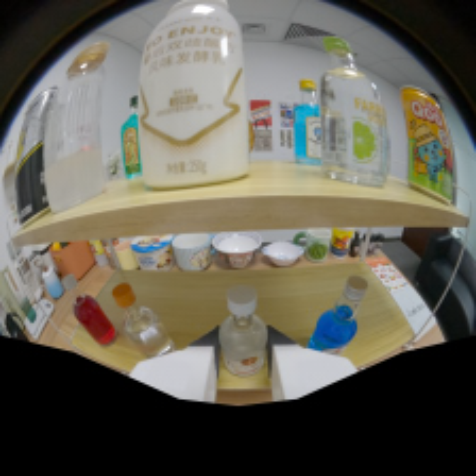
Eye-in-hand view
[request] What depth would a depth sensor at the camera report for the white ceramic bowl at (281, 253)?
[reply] 0.599 metres.
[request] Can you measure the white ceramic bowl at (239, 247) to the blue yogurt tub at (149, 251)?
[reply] 0.276 metres.
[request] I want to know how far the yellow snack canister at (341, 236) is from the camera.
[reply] 0.541 metres.
